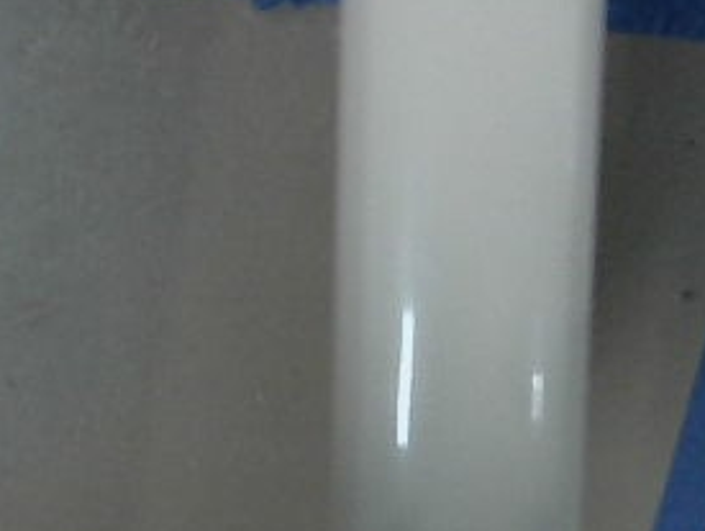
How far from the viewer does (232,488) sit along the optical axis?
20.2 centimetres

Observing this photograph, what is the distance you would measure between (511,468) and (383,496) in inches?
0.52

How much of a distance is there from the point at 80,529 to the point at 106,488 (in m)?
0.01

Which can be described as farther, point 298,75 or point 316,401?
point 316,401

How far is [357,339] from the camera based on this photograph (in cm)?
12.3

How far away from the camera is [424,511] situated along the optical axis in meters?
0.12

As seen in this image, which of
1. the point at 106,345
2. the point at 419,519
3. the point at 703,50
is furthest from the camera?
the point at 106,345

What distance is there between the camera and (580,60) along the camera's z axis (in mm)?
119

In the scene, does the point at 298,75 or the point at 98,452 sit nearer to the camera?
the point at 298,75

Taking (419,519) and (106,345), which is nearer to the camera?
(419,519)

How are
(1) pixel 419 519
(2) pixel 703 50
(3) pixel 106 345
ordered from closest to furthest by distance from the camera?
(1) pixel 419 519, (2) pixel 703 50, (3) pixel 106 345

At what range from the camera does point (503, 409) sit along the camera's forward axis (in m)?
0.12

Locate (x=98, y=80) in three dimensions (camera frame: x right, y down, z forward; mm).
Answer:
(-36, -26, 166)

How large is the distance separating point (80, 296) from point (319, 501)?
0.05m

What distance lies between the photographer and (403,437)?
0.12 meters

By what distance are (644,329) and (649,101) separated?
0.04m

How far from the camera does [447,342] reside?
0.12 meters

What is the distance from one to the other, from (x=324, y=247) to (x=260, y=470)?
44 millimetres

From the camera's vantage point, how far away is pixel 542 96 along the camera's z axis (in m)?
0.12

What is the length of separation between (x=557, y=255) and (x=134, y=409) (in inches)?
3.87

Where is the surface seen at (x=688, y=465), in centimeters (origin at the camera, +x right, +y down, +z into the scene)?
(5.6, 3.3, 19.9)

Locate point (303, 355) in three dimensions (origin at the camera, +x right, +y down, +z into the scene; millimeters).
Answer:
(-8, 14, 189)

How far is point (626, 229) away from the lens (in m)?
0.18
